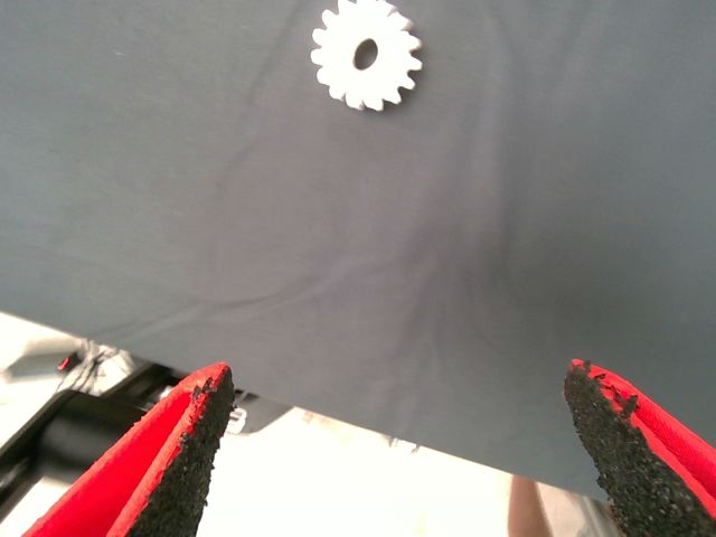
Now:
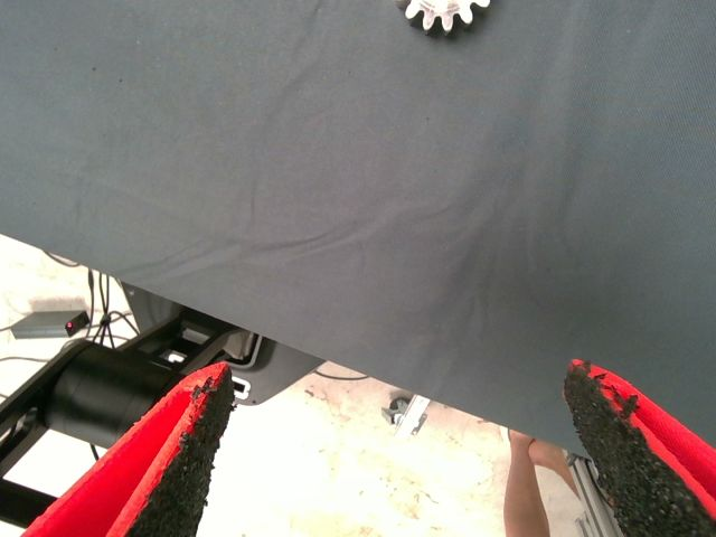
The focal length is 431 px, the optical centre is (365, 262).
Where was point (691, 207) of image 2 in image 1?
[624, 249]
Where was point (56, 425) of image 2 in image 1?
[47, 474]
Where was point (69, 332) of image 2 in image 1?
[63, 372]
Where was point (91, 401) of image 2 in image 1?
[79, 448]
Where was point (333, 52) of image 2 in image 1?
[274, 125]
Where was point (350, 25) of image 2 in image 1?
[287, 100]
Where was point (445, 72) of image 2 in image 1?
[380, 138]
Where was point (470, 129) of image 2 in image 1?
[409, 188]
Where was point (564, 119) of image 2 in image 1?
[495, 175]
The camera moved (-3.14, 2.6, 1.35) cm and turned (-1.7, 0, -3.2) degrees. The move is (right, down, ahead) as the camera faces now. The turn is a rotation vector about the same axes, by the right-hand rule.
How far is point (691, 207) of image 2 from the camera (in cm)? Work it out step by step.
Same point in image 1: (624, 249)
Lens distortion: small
Corrected for the turn = (624, 249) rotated by (1.7, 0, 3.2) degrees = (625, 251)
Shift in x = 625 - 691 = -66 px
Pixels from centre = 625 - 365 = 260 px
Depth = (focal length × move right - pixels from centre × move ahead) / shift = (431 × (-3.14) - 260 × 1.35) / (-66) = (-1353.34 - 351) / (-66) = -1704.34 / (-66) = 25.8 cm
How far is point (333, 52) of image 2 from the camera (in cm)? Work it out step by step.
Same point in image 1: (274, 125)
Lens distortion: small
Corrected for the turn = (274, 125) rotated by (1.7, 0, 3.2) degrees = (281, 106)
Shift in y = 106 - 52 = 54 px
Pixels from centre = 106 - 262 = -156 px
Depth = (focal length × move down - pixels from centre × move ahead) / shift = (431 × 2.6 - (-156) × 1.35) / 54 = (1120.6 - (-210.6)) / 54 = 1331.2 / 54 = 24.7 cm
